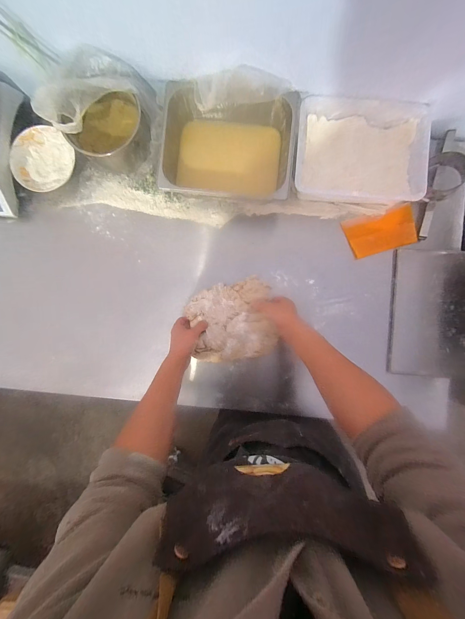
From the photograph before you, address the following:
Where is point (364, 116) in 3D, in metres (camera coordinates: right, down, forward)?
(0.334, -0.491, 0.637)

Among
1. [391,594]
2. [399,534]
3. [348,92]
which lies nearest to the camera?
[391,594]

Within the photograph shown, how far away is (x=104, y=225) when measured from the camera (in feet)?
2.347

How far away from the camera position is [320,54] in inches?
22.63

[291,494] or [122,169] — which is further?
[122,169]

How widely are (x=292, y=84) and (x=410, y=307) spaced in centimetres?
64.7

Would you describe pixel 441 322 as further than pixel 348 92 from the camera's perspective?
Yes

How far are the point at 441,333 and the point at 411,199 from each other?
37.0 centimetres

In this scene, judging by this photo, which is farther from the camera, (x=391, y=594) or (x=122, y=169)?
(x=122, y=169)

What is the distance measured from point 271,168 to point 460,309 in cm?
64.4

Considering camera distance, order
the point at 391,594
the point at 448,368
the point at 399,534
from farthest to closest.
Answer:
the point at 448,368
the point at 399,534
the point at 391,594

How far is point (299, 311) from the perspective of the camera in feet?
2.244

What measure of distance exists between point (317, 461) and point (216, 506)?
0.925ft

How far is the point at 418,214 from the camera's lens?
681 mm

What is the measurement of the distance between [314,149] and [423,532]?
76.2 centimetres

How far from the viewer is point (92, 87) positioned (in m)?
0.556

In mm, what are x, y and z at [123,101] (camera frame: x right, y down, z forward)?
(-297, -568, 686)

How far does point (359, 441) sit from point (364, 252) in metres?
0.500

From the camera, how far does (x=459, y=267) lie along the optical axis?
0.677 m

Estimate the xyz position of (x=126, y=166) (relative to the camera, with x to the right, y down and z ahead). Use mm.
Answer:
(-284, -384, 672)

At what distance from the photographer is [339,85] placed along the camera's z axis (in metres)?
0.609

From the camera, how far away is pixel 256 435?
559 millimetres

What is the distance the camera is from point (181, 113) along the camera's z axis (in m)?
0.674
